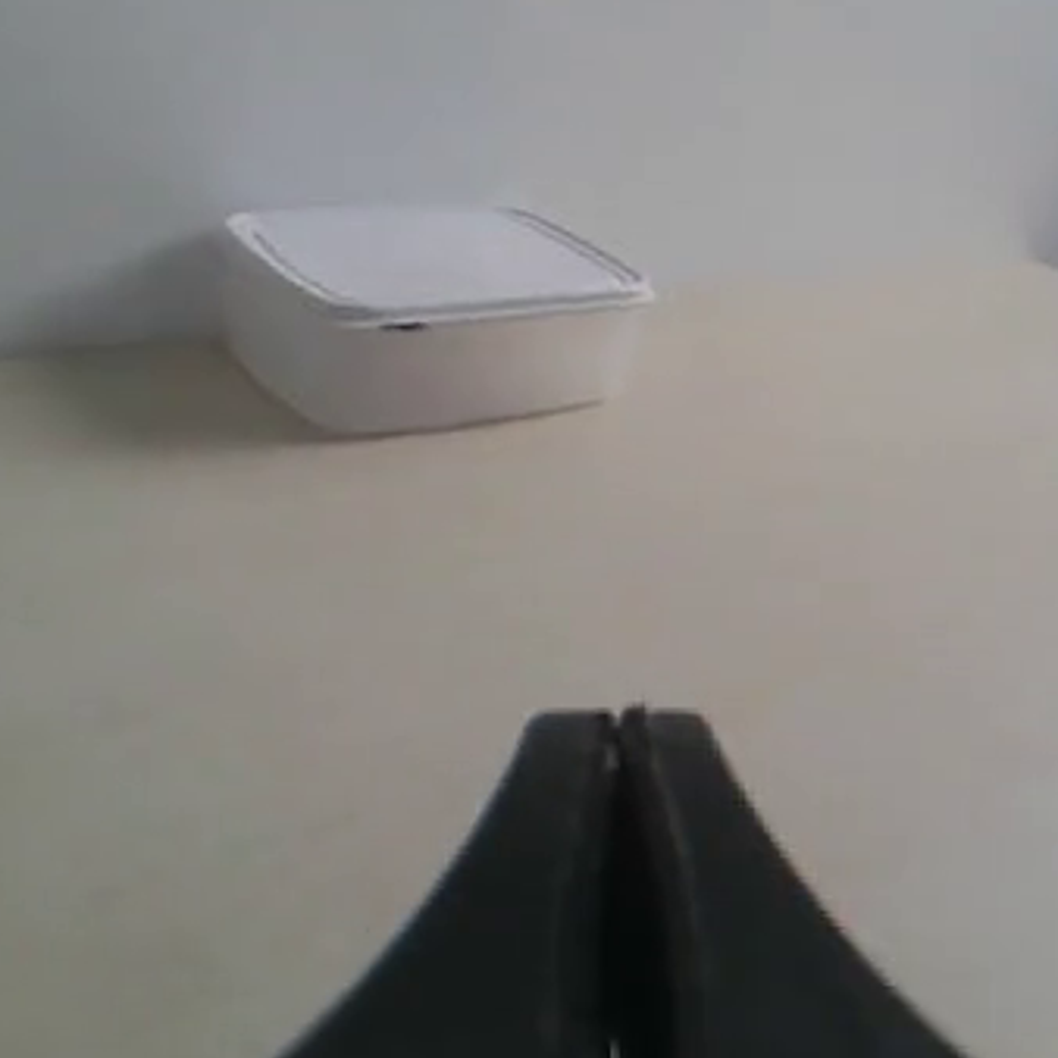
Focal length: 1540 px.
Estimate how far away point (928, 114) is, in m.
0.996
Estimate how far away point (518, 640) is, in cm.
55.0
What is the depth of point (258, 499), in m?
0.617
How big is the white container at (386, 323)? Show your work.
Real span ≈ 19.4 cm
Edge pixels: (226, 320), (636, 320)
Apparent span = 636 - 226 = 410 px
